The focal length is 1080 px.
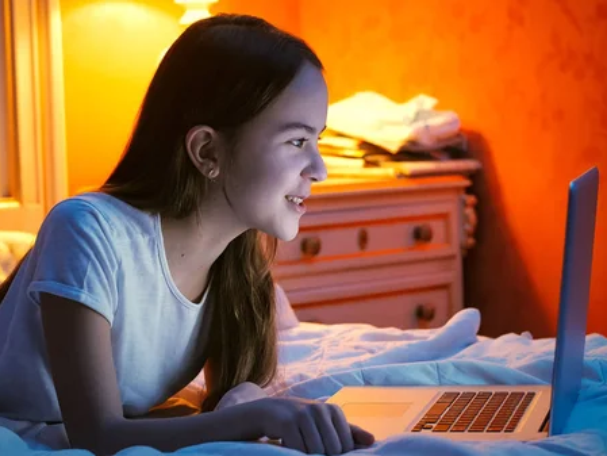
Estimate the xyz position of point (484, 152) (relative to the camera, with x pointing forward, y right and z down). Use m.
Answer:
(3.06, 0.51, -0.21)

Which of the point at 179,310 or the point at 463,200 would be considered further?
the point at 463,200

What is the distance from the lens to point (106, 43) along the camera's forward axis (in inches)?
126

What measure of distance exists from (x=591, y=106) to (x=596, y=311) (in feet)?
1.70

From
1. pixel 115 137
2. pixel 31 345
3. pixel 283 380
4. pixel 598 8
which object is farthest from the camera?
pixel 115 137

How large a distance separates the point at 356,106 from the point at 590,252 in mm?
1913

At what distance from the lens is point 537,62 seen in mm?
2857

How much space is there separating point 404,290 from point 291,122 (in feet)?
5.63

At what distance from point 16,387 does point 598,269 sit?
184cm

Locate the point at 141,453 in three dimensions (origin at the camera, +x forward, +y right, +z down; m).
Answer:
(0.99, -0.15, 0.21)

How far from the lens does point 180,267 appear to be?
131 cm

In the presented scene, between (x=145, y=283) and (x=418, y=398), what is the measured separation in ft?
1.16

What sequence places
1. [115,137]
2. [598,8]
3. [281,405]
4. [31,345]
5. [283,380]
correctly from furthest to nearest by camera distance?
[115,137]
[598,8]
[283,380]
[31,345]
[281,405]

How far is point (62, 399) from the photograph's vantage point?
1.10 meters

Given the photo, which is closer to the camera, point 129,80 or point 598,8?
point 598,8

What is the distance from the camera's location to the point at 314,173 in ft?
4.11

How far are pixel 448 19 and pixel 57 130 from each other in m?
1.15

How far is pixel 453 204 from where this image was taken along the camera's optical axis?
297cm

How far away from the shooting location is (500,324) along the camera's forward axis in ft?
10.2

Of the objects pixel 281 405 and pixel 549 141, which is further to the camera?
pixel 549 141

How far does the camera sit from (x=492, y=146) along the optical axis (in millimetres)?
3030

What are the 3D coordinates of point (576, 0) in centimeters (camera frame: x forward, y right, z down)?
(273, 68, -57)

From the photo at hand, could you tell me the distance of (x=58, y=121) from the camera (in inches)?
110
